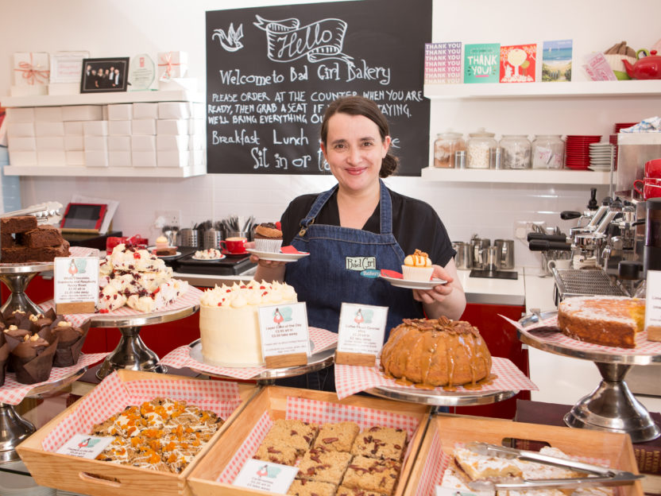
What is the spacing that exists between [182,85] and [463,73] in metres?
2.01

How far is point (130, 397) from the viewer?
6.01ft

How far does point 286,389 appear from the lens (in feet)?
5.79

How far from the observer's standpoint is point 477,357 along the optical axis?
158 centimetres

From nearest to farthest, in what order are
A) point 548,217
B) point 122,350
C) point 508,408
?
point 122,350 < point 508,408 < point 548,217

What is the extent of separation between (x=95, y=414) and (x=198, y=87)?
11.5ft

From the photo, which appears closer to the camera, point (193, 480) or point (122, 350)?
point (193, 480)

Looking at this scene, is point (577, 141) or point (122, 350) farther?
point (577, 141)

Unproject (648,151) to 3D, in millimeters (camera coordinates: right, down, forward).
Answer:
(1526, -463, 3046)

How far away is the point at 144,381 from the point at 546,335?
1175mm

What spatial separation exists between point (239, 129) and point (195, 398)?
10.6ft

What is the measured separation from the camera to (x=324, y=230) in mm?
2434

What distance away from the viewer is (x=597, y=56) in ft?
12.4

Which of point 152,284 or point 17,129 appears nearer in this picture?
point 152,284

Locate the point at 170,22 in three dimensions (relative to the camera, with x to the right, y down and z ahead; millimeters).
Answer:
(-1226, -1724, 4746)

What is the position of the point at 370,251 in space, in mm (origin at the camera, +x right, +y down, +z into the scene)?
(152, 14, 2379)

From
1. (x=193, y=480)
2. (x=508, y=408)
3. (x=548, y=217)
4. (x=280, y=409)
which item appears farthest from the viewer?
(x=548, y=217)

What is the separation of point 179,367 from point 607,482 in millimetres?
1084

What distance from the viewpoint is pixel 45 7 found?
4.94 m

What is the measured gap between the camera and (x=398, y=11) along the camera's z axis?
14.2 feet

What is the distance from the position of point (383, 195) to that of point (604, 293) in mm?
1062

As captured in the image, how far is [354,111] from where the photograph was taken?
232 centimetres

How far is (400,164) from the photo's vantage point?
449 centimetres
